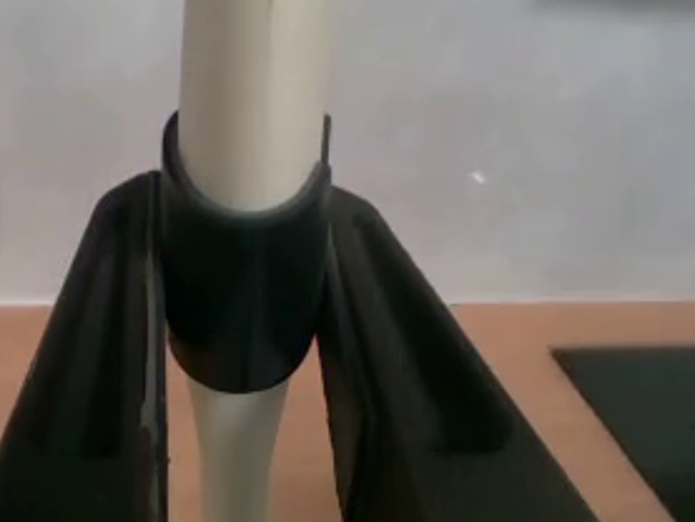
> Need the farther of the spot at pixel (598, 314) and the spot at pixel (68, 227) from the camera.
The spot at pixel (598, 314)
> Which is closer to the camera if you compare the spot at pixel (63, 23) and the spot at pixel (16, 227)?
The spot at pixel (63, 23)
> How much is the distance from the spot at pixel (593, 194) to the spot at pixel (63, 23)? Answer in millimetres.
Around 505 mm
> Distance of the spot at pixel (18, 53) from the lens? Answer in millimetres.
Around 539 mm
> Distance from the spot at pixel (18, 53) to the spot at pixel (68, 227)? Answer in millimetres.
Around 153 mm
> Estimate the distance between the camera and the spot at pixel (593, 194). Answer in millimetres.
Around 809 mm
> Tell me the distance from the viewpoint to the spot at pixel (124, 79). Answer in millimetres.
Around 578 mm
